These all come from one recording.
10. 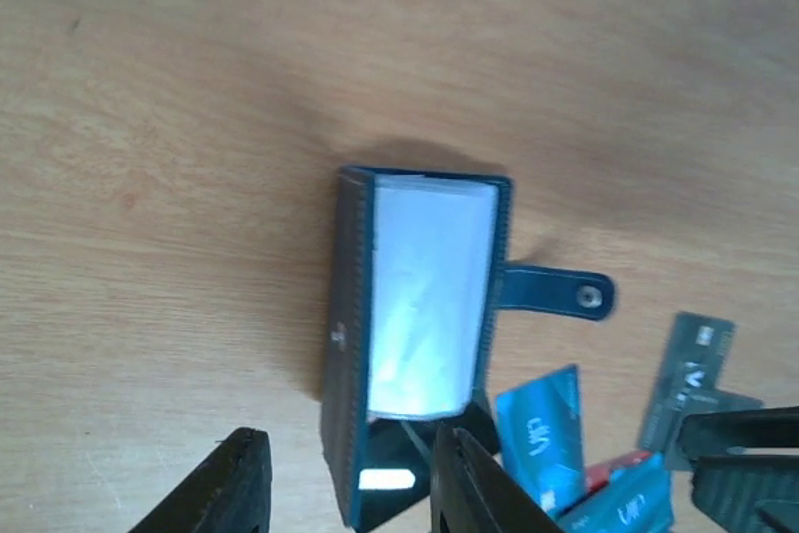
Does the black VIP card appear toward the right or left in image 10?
right
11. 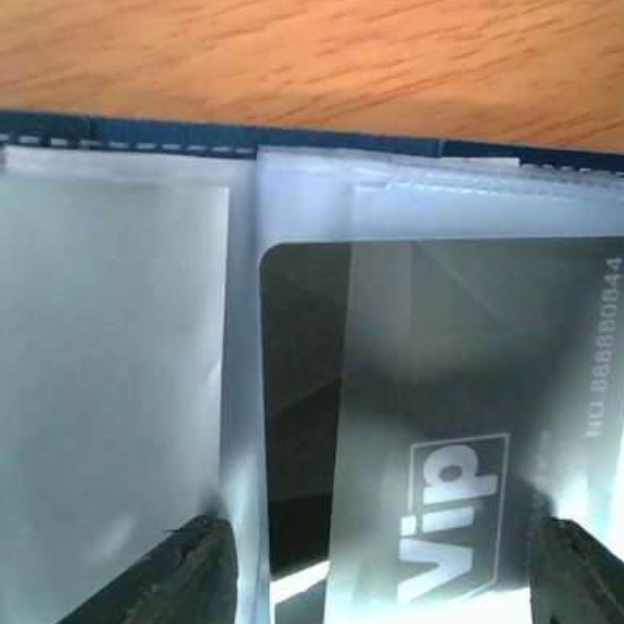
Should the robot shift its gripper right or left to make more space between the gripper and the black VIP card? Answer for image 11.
left
